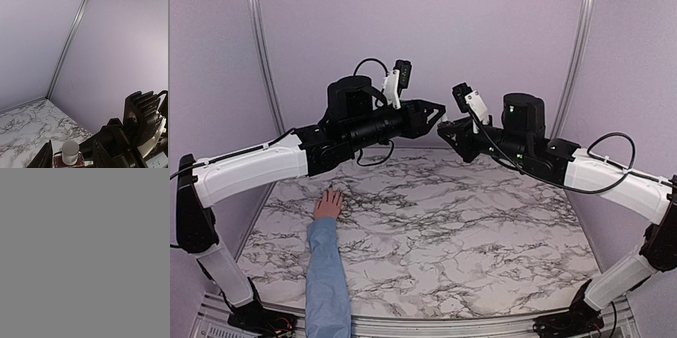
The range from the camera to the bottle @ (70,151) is 3.7 inches.
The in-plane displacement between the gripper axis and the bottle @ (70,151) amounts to 0.1 inches to the left and 0.2 inches down.
